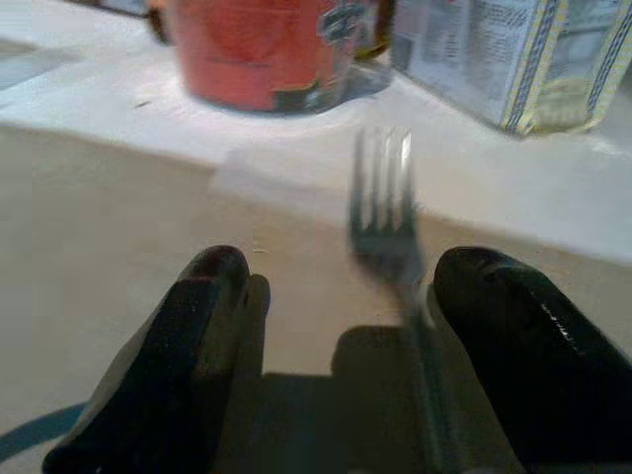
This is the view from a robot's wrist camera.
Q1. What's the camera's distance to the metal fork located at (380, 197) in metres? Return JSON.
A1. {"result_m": 0.165}

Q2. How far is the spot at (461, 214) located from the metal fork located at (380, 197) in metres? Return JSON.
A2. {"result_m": 0.033}

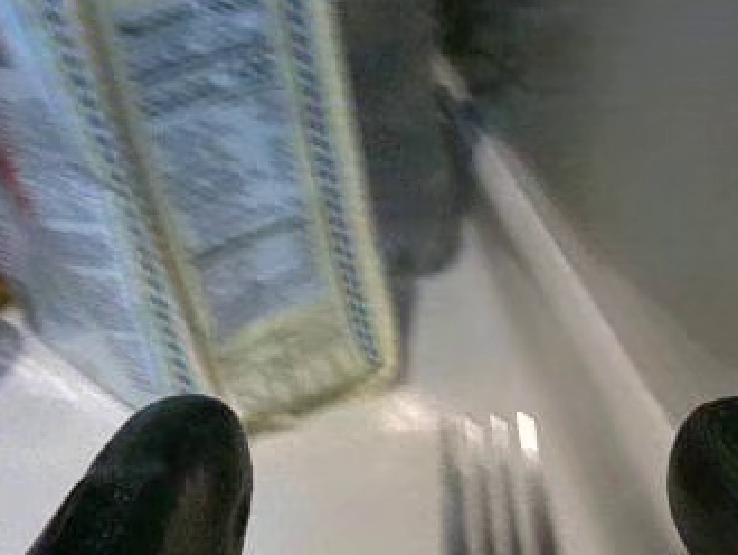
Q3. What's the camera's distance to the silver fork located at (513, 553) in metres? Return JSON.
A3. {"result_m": 0.195}

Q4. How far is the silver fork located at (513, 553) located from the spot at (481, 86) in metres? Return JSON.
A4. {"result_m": 0.265}

